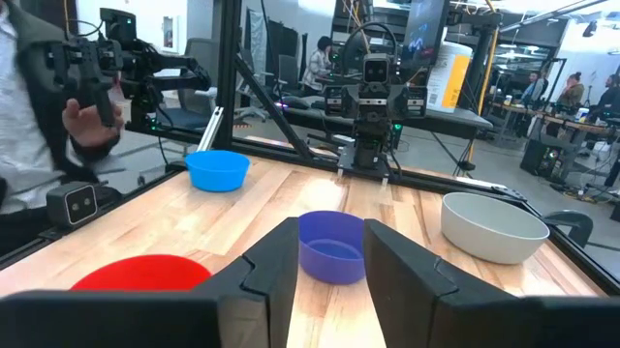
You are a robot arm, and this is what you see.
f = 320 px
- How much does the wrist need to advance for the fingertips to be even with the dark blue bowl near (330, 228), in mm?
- around 307 millimetres
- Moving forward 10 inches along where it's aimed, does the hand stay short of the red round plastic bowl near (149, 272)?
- no
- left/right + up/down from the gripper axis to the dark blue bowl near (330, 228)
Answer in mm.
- right 23 millimetres; down 177 millimetres
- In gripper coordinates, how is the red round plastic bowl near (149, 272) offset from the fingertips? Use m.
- left 0.165 metres; down 0.140 metres; forward 0.158 metres
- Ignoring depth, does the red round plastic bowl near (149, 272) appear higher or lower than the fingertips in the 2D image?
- lower
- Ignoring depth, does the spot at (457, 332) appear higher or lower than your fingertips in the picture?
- lower
